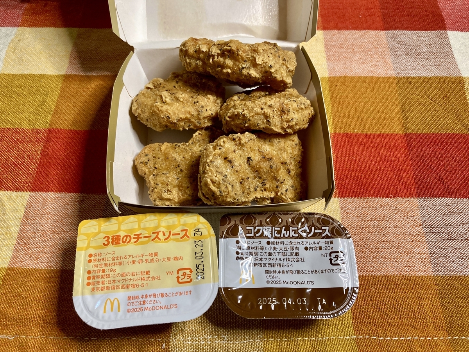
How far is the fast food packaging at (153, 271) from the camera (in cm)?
17.1
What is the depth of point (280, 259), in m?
0.17
